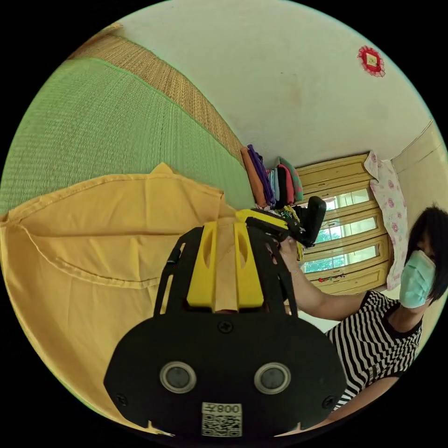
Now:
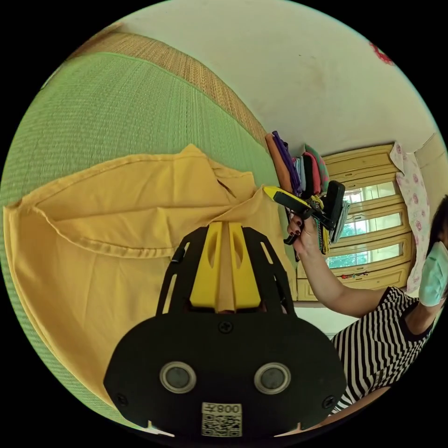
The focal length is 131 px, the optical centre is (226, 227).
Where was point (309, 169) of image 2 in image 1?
[282, 180]
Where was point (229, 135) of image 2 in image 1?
[203, 151]
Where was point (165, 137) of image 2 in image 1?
[139, 155]
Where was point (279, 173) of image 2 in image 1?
[253, 186]
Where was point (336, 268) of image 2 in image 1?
[313, 272]
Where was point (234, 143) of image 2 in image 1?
[208, 158]
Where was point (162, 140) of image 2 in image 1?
[135, 159]
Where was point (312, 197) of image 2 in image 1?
[285, 207]
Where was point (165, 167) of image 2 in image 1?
[137, 188]
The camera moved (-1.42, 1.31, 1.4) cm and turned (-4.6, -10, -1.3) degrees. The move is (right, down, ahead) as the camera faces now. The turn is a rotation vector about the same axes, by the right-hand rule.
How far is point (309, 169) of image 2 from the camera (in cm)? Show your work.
In image 1: (282, 180)
Lens distortion: too large to triangulate
Estimated depth ≈ 126.6 cm
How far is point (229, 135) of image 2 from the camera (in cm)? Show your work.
In image 1: (203, 151)
Lens distortion: too large to triangulate
Estimated depth ≈ 42.0 cm
